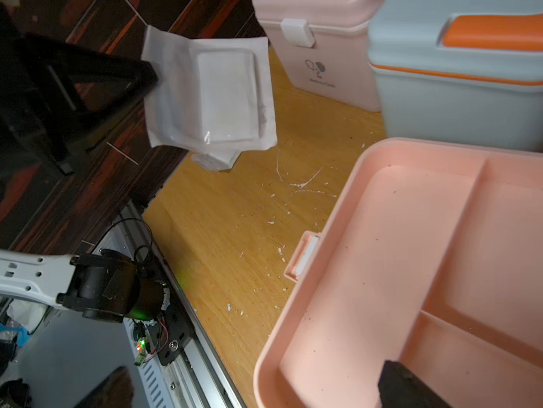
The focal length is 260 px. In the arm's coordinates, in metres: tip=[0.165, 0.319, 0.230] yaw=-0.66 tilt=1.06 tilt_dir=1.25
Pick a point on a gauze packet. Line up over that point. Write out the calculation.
Gauze packet: pixel (218, 93)
Where the gripper would land: (341, 382)
Offset right in the picture ≈ -0.042 m
Offset up in the picture ≈ 0.198 m
Picture right, in the arm's axes = (cos(yaw), sin(yaw)) = (cos(-0.66), sin(-0.66)) = (0.790, -0.613)
Picture up, in the arm's axes = (-sin(yaw), cos(yaw)) = (0.613, 0.790)
Move = offset right × picture right + offset up × picture up = -0.042 × (0.790, -0.613) + 0.198 × (0.613, 0.790) = (0.088, 0.182) m
New position = tip + move = (0.165, 0.319) + (0.088, 0.182) = (0.253, 0.501) m
Length of the move = √(0.088² + 0.182²) = 0.202 m
Lined up already (within 0.02 m)? 0.202 ≥ 0.02, so no
